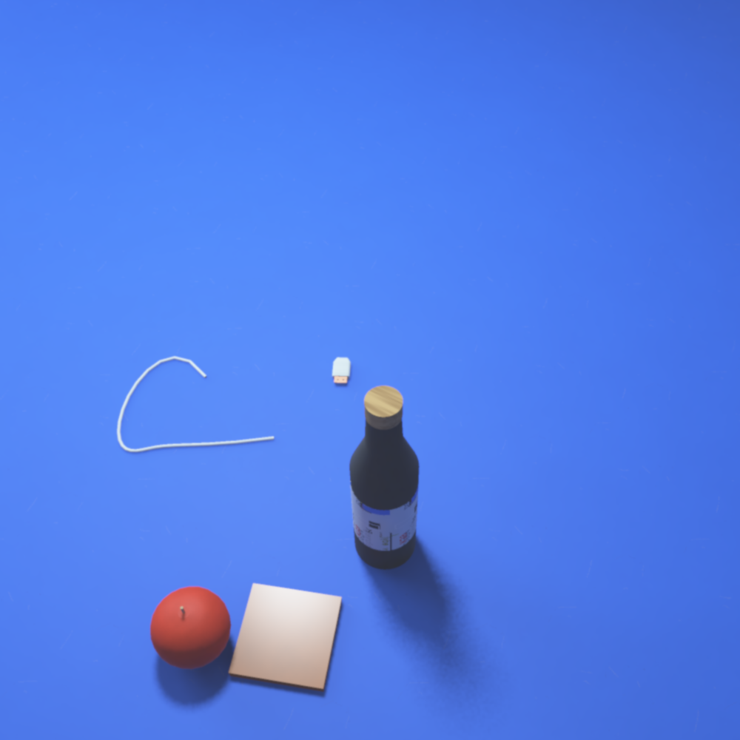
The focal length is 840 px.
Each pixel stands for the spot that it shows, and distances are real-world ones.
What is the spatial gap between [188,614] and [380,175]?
0.689 metres

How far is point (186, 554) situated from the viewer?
821 millimetres

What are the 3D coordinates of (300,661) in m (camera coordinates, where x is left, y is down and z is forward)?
(0.062, 0.258, 0.745)

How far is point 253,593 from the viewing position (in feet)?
2.577

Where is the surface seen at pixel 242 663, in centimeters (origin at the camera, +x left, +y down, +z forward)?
(11.3, 26.0, 74.5)

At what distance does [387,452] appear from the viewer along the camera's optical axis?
67.4 centimetres

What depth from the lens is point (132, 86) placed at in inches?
52.38

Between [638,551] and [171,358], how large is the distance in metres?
0.549

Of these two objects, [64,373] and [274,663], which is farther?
[64,373]

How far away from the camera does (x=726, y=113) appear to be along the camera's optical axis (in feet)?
4.118

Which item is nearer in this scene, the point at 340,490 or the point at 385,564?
the point at 385,564

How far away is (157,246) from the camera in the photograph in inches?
43.23

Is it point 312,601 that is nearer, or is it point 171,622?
point 171,622

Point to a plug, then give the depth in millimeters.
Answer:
(341,371), 952 millimeters

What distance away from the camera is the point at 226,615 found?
29.06 inches

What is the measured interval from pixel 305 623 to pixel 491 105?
85.1 centimetres

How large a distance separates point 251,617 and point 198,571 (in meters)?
0.076

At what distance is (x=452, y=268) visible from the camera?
1061 mm
